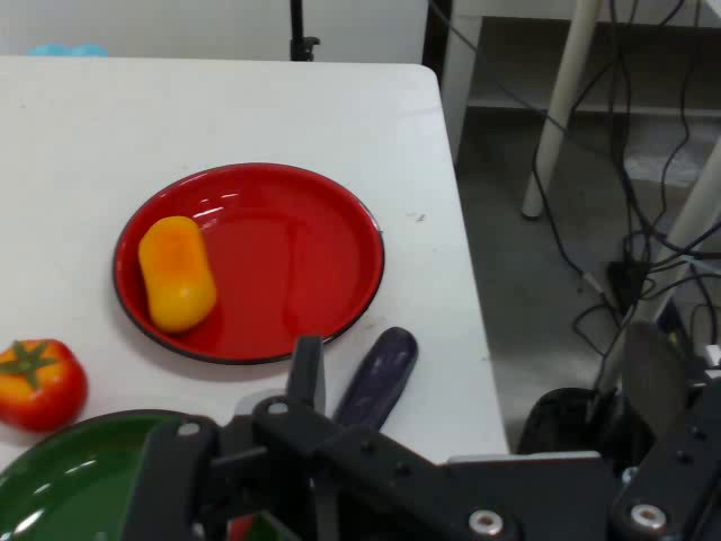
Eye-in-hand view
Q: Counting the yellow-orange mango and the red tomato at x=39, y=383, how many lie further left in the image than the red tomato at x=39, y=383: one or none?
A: None.
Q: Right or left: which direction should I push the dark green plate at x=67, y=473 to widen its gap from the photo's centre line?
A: Left.
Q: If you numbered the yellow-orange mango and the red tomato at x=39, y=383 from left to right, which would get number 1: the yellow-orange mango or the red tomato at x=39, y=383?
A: The red tomato.
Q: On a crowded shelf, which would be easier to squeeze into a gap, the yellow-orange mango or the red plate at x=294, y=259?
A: The yellow-orange mango.
